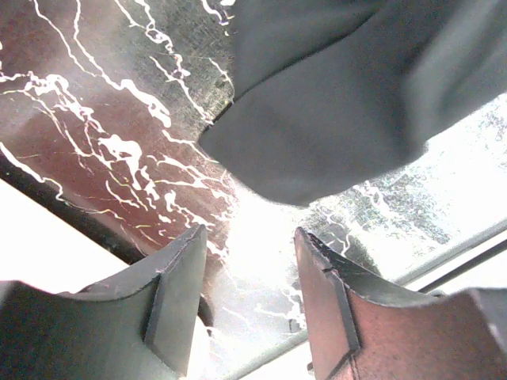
(1) Approach-axis distance from fingertips to the black cloth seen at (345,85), please.
1. 10 cm 2. 5 cm 3. 7 cm 4. 15 cm
Solution: 4
(2) The gripper must shift which way to line up with the black cloth, left or right?
1. left 2. right
Solution: 2
